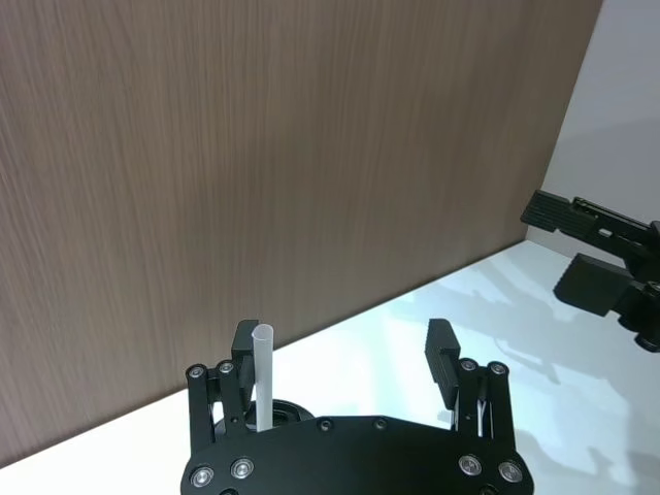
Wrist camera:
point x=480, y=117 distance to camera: 52.0 cm
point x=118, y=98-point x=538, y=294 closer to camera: Point x=118, y=98
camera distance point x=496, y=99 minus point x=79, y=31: 29.5 cm
